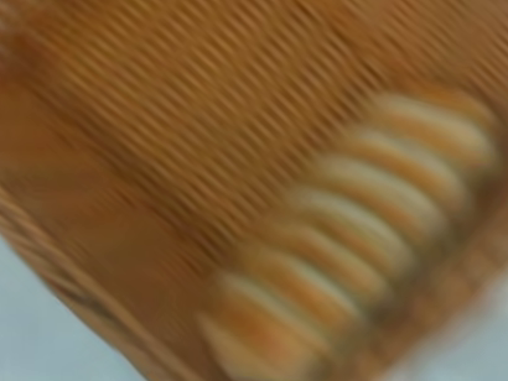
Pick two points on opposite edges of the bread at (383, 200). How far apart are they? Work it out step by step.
Actual size ≈ 14.6 cm
Edge pixels: (226, 372), (475, 100)
Apparent size = √((475 − 226)² + (372 − 100)²) = 369 px
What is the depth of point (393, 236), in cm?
26.0
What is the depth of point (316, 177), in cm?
29.0
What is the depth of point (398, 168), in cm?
27.2
